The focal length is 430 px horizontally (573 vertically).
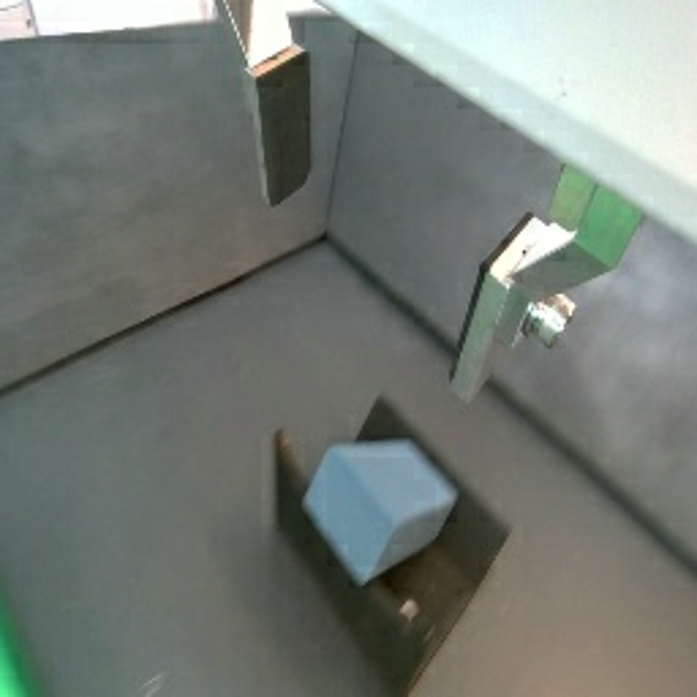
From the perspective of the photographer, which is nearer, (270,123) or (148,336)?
(270,123)

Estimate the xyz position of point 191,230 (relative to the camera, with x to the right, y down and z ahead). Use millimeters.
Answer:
(-152, -93, 435)

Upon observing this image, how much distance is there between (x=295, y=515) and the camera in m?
0.272

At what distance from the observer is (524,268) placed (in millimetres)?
103

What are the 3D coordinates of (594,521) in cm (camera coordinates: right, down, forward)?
(20.2, 10.1, 33.5)

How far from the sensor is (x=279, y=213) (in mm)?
492

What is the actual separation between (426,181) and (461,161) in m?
0.040

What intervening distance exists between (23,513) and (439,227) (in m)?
0.411

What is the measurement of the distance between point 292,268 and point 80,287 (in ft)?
0.702

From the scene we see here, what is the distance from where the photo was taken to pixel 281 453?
0.259 metres

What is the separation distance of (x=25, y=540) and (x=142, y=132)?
288mm

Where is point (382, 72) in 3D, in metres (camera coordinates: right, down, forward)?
(0.053, -0.264, 0.533)

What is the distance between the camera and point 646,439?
0.342m

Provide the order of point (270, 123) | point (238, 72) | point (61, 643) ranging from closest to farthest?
point (270, 123), point (61, 643), point (238, 72)

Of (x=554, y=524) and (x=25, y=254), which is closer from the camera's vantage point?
(x=554, y=524)

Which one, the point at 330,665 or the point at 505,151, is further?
the point at 505,151

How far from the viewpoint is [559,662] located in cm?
27.0

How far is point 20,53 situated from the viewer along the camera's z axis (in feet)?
1.187

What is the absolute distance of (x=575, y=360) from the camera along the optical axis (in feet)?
1.232

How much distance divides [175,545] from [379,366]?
0.215 m

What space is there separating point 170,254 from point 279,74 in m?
0.317

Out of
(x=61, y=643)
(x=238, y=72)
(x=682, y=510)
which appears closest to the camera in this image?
(x=61, y=643)

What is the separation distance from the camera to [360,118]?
0.535m
